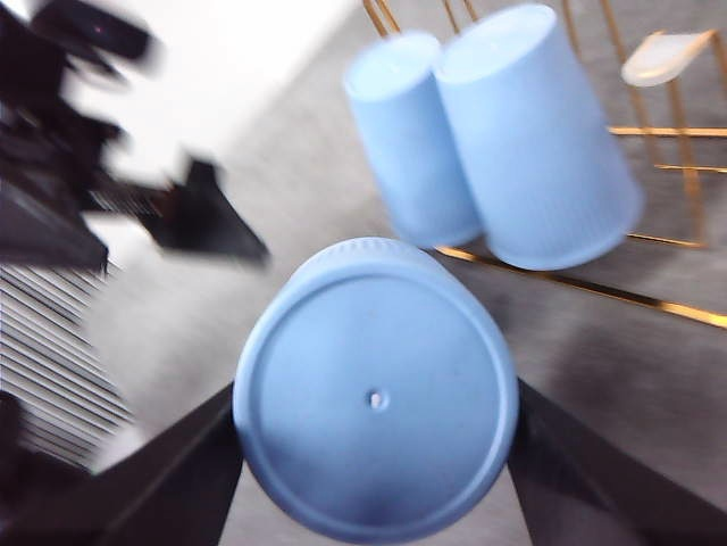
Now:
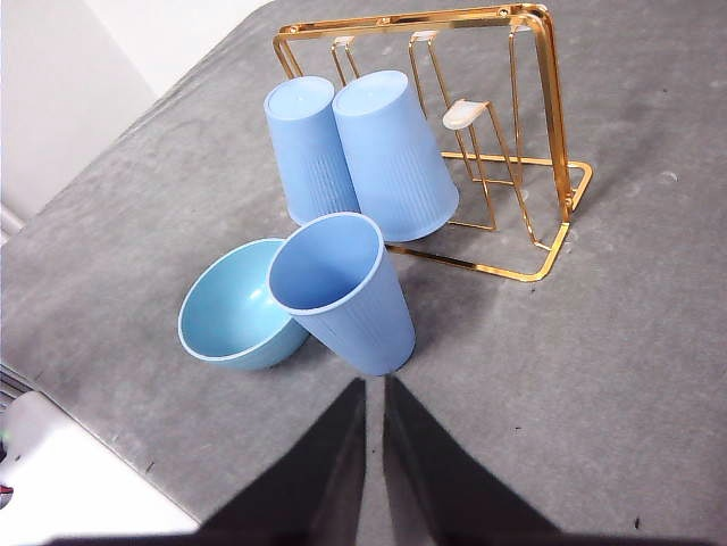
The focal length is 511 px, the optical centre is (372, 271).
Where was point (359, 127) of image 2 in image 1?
[475, 100]
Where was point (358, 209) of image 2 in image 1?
[477, 221]
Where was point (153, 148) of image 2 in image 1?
[268, 150]
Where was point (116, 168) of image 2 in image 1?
[233, 174]
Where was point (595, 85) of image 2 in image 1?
out of view
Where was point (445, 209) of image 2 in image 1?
[618, 217]
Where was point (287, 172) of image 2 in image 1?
[381, 172]
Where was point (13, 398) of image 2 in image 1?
[115, 426]
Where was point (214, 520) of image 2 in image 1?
on the gripper
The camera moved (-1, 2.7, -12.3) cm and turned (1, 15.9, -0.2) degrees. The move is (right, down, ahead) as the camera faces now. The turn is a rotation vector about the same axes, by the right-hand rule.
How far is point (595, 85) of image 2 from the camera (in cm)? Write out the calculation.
Match in image 1: out of view, so can't triangulate
Depth ≈ 49.7 cm
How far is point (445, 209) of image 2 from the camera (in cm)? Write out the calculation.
Match in image 1: (618, 217)
Lens distortion: small
With the camera's turn undone = (618, 217) rotated by (-1, -15.9, 0.2) degrees = (460, 231)
Parallax in y = 231 - 209 = 22 px
Pixels from centre = 231 - 271 = -40 px
Depth = (focal length × move down - pixels from centre × move ahead) / parallax = (511 × 2.7 - (-40) × (-12.3)) / 22 = (1379.7 - 492) / 22 = 887.7 / 22 = 40.4 cm
